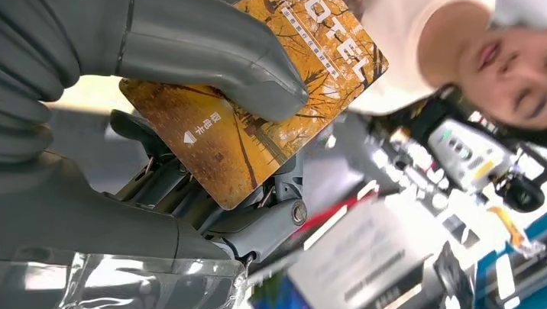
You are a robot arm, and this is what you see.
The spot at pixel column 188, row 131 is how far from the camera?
0.120m.

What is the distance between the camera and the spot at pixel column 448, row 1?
0.605m.

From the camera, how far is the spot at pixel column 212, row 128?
0.120m.

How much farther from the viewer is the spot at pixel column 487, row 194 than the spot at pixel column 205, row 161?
1.618m.

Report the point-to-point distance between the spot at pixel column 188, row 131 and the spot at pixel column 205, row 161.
0.013m.

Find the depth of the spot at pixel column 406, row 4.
0.637m.

